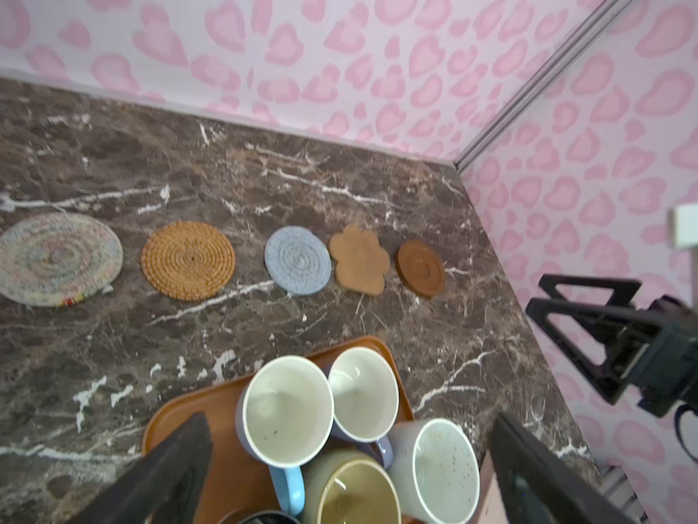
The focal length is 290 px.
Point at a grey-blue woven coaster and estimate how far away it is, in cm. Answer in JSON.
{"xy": [299, 264], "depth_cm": 44.4}
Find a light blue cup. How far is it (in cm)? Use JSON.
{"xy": [287, 405], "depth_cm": 32.3}
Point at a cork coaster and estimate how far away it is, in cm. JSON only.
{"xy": [188, 259], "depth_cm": 37.7}
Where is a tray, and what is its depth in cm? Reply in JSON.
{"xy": [237, 490], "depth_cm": 29.9}
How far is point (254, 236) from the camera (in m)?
0.440
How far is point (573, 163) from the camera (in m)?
0.630
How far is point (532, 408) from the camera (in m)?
0.537
